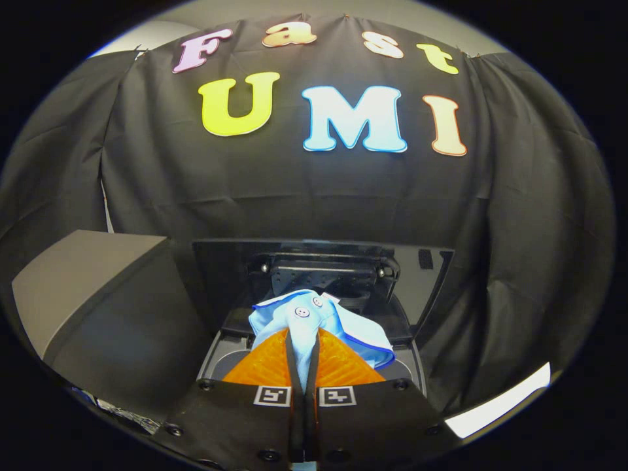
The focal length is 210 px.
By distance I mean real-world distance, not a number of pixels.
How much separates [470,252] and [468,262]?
0.187 feet

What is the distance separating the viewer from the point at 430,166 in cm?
65.7

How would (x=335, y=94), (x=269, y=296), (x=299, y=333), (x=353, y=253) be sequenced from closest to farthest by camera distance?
(x=299, y=333) < (x=353, y=253) < (x=269, y=296) < (x=335, y=94)

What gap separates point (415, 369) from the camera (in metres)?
0.268

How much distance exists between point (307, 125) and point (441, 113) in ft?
1.712

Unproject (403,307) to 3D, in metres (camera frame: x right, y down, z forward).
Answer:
(0.133, 0.119, 0.280)

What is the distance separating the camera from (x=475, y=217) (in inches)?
27.74

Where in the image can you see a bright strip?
(497, 402)

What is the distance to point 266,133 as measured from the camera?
65.9cm

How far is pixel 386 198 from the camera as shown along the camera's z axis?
0.716 meters

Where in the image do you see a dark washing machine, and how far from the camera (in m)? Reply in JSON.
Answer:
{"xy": [216, 357], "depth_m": 0.300}

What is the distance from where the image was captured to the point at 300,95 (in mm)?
596

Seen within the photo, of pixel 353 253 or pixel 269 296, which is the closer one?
pixel 353 253

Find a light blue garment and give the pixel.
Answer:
(318, 321)

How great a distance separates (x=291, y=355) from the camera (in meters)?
0.096

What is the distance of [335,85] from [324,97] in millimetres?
74

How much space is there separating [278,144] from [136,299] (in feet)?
2.189

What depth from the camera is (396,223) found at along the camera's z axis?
0.751m

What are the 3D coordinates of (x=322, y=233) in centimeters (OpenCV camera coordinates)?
(3.3, -1.0, 78.7)

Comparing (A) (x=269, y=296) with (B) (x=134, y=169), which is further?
(B) (x=134, y=169)
